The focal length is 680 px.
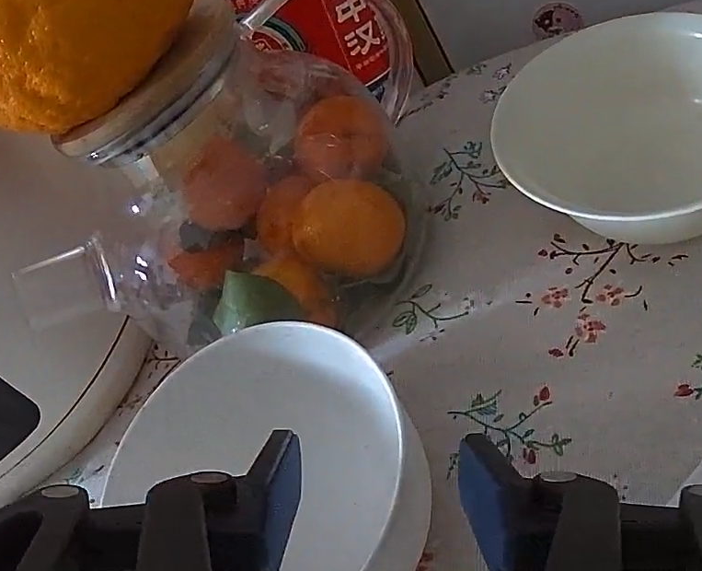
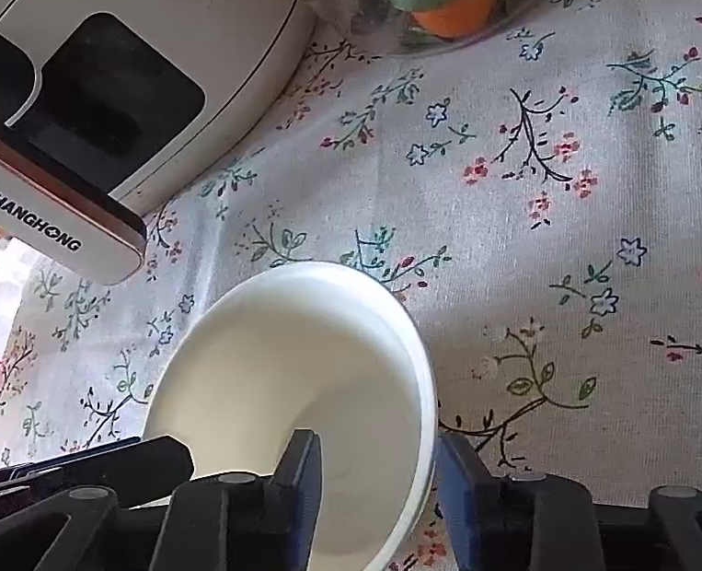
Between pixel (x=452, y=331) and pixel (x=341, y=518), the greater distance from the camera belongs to pixel (x=452, y=331).
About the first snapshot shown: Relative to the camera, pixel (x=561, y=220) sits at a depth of 0.265 m.
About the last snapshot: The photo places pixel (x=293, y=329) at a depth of 0.210 m.
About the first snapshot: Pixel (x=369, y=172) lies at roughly 0.263 m from the camera.
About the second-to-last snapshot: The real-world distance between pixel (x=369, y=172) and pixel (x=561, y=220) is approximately 0.079 m.
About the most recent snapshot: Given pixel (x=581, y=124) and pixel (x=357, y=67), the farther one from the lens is pixel (x=357, y=67).
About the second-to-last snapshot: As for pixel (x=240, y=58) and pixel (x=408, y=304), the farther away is pixel (x=408, y=304).
